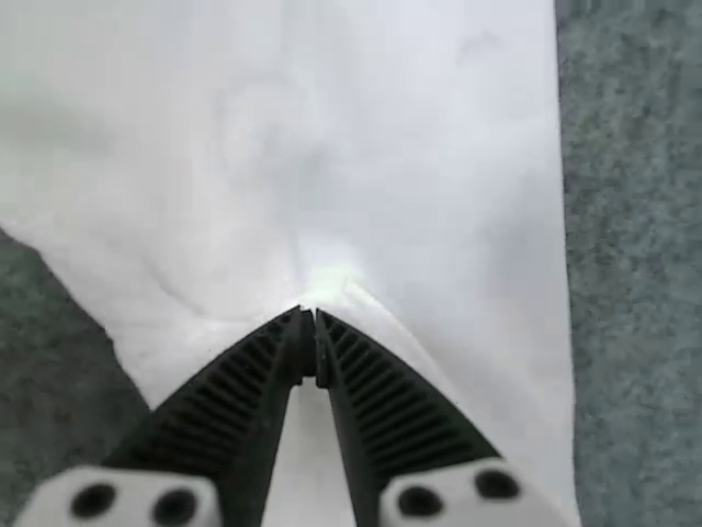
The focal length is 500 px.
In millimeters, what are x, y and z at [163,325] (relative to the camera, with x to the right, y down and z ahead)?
(-54, 21, 150)

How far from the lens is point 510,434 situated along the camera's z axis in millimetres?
173

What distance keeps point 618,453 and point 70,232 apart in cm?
19.5

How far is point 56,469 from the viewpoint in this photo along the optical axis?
0.162 metres

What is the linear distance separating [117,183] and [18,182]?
25mm

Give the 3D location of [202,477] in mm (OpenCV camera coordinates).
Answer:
(-23, 35, 80)

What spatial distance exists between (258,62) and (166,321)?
0.260ft

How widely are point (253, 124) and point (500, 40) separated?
0.225 feet

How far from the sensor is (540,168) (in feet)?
0.473

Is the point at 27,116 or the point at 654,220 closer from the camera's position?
the point at 27,116

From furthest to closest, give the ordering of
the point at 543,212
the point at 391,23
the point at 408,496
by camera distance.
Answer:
the point at 543,212, the point at 391,23, the point at 408,496

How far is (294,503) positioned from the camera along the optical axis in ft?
0.546

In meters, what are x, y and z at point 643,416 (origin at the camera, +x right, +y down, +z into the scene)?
(0.105, 0.056, 0.176)

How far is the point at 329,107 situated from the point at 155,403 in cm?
10.4

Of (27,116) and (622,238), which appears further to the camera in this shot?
(622,238)

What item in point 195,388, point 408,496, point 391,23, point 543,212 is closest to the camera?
point 408,496

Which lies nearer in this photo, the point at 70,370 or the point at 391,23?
the point at 391,23

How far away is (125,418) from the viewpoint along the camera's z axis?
0.158 metres

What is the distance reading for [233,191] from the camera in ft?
0.459

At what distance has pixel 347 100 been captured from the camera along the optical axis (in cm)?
13.2

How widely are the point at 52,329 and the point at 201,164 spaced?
6.7 centimetres

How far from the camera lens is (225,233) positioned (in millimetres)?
144

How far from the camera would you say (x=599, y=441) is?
177mm
